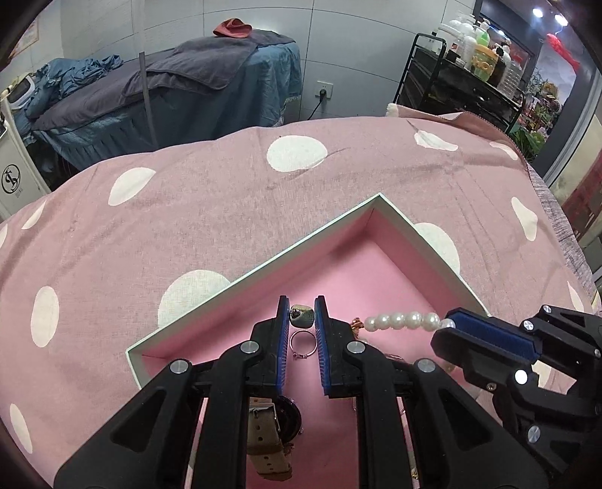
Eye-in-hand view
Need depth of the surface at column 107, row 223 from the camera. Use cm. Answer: 18.3
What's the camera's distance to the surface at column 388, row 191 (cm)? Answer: 21.8
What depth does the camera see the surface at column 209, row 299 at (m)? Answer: 0.115
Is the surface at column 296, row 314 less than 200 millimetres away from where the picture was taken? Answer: Yep
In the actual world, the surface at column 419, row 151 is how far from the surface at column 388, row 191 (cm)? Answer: 9.9
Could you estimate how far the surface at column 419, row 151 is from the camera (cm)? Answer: 25.3
